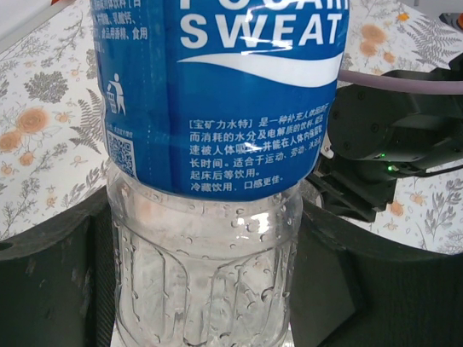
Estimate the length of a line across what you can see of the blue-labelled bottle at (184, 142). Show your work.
Real size ≈ 5.1 cm
Edges: (107, 142), (321, 142)
Size in the image = 321 - 107 = 214 px
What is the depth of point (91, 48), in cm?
53.2
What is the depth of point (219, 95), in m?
0.061
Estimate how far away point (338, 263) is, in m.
0.067
